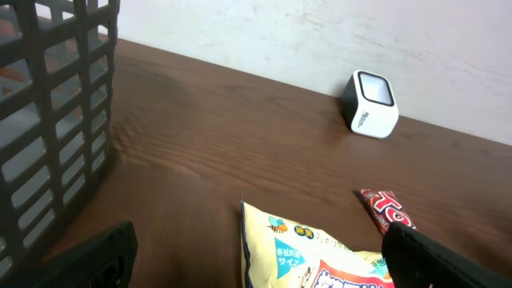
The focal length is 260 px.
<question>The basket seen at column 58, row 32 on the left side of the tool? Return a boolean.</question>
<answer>true</answer>
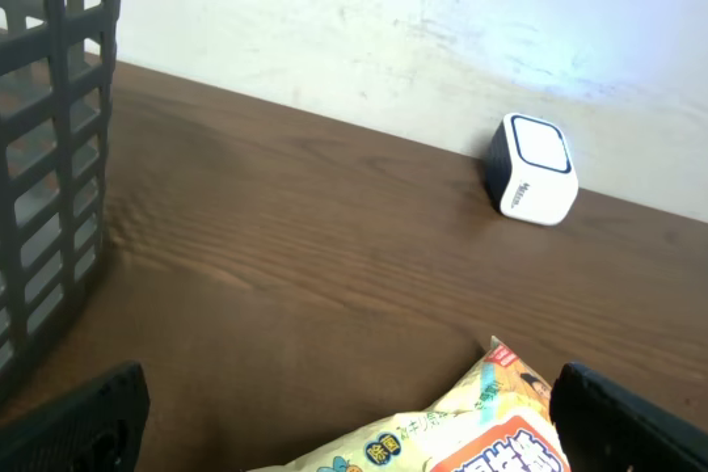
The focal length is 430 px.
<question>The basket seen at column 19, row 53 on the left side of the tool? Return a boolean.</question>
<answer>true</answer>
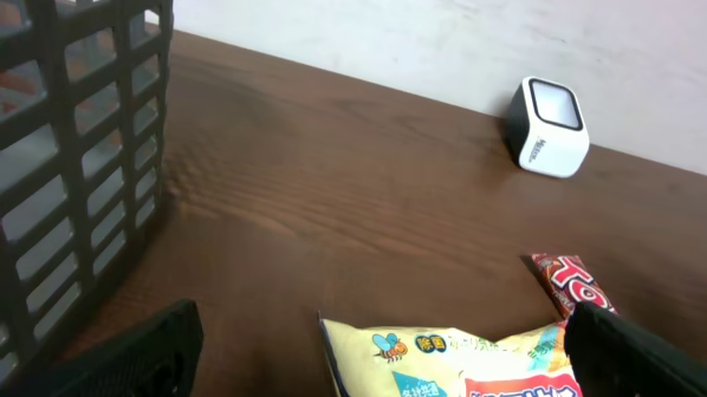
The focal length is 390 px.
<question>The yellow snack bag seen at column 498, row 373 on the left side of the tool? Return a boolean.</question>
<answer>false</answer>
